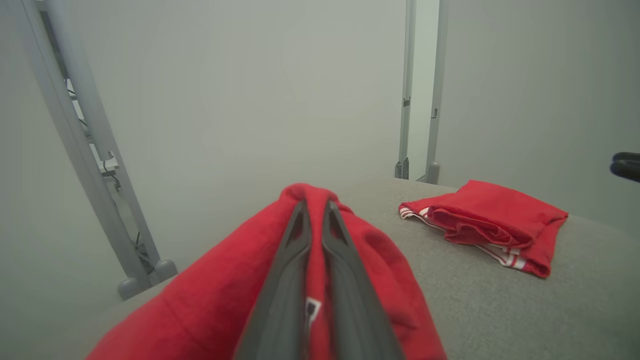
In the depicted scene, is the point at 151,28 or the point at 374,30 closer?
the point at 151,28

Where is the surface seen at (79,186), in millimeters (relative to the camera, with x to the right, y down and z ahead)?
(-432, -9, 422)

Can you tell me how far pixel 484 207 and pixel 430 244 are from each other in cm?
9.9

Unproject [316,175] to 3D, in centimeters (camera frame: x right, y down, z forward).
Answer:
(-1.3, -5.1, 81.4)

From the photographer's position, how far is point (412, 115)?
107.1cm

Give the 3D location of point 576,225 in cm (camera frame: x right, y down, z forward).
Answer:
(37.5, 5.0, 34.5)

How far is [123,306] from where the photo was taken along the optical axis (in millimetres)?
299

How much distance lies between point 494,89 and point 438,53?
229 mm

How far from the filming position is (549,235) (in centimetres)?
31.0

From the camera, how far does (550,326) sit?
0.208 m

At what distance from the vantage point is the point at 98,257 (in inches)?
18.31

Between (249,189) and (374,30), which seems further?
(374,30)

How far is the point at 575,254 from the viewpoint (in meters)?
0.288

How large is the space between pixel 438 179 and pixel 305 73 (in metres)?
0.679

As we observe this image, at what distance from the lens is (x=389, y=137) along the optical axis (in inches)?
40.37

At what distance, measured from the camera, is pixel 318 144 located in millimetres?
786

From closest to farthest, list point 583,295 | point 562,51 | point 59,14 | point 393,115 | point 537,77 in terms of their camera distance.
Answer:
point 583,295, point 59,14, point 562,51, point 537,77, point 393,115

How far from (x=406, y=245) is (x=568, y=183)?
2.485 feet

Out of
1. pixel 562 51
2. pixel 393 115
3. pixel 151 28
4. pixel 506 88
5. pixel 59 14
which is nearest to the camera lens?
pixel 59 14

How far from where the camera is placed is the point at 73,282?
444 mm

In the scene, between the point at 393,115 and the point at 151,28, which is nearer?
the point at 151,28

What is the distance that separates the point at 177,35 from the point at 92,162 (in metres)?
0.291

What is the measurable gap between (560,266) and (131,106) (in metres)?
0.704
